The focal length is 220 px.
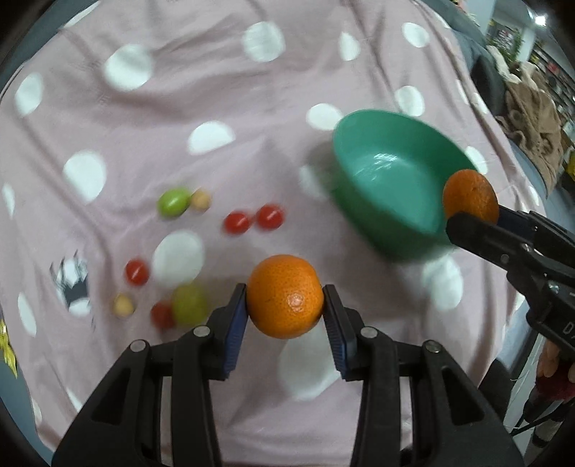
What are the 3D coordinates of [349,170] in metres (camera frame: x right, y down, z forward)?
(0.053, -0.056, 0.179)

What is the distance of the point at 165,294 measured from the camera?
207mm

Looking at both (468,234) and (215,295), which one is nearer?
(468,234)

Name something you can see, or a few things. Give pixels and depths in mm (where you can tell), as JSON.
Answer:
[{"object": "green bowl", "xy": [388, 179], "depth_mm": 280}, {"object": "brown blanket", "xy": [531, 119]}, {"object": "pink spotted cloth", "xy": [215, 89], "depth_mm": 259}]

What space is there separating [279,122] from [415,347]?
0.36 metres

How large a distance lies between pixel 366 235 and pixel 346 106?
297 millimetres

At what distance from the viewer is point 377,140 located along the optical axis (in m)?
0.28

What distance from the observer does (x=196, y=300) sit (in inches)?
7.19

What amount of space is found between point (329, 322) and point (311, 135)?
0.31 m

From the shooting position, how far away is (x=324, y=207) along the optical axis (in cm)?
22.1

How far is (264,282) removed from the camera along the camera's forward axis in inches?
4.02

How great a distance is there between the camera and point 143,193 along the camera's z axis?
0.24 meters

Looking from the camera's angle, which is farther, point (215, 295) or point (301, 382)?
point (215, 295)

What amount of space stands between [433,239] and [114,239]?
0.36 meters

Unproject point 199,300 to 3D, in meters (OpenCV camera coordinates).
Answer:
(-0.080, 0.060, 0.185)

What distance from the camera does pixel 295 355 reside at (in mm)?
166

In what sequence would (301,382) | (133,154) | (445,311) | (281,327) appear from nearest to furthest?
(281,327)
(301,382)
(445,311)
(133,154)

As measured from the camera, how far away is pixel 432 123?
342mm
